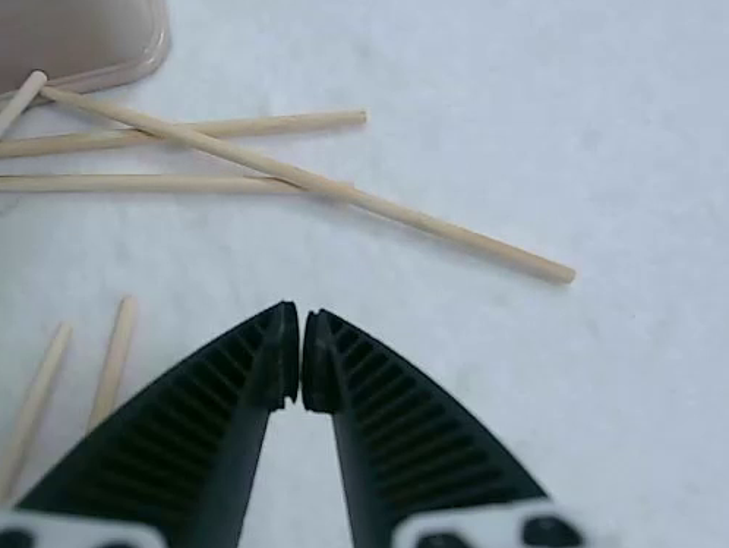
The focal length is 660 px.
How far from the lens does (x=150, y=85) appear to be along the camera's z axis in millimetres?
243

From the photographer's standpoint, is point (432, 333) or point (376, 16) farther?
point (376, 16)

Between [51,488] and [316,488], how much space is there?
0.115 metres

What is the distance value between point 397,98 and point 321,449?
0.122 meters

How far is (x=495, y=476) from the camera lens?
0.091m

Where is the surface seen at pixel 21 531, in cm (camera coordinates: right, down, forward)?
(-3.8, 2.8, 7.3)

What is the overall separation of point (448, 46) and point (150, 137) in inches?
4.48

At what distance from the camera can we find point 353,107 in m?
0.234

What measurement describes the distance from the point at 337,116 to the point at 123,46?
0.262 ft

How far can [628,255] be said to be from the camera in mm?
209

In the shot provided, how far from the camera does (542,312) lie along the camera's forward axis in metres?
0.204

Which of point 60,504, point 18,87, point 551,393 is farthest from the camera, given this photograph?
point 18,87

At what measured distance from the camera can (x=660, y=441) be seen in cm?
19.0

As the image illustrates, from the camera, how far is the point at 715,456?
188 millimetres

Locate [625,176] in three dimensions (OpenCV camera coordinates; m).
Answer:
(0.085, -0.032, 0.218)

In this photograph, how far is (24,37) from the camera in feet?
0.694

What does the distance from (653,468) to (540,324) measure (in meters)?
0.049

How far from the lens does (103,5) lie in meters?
0.210

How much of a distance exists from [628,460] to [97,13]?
212 mm

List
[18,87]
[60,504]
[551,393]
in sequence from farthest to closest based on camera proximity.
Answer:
[18,87], [551,393], [60,504]

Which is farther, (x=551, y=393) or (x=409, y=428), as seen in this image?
(x=551, y=393)

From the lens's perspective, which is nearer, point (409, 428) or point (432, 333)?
point (409, 428)

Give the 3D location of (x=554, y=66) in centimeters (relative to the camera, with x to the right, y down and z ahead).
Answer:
(6.7, -7.3, 23.4)
